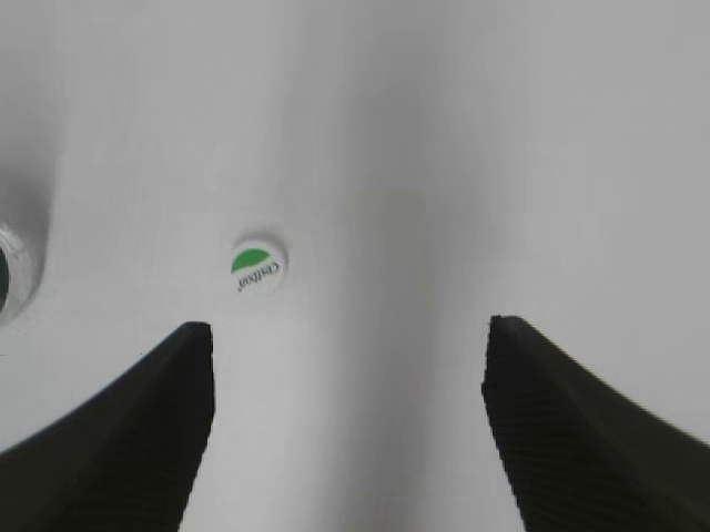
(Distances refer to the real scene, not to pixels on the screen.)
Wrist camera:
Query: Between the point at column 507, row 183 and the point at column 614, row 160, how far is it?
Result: 6 centimeters.
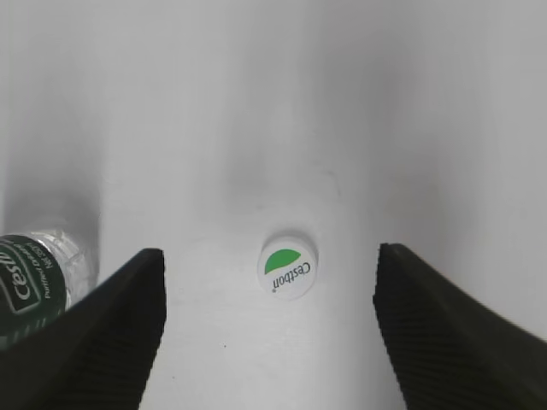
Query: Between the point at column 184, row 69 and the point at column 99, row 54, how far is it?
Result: 5 centimeters.
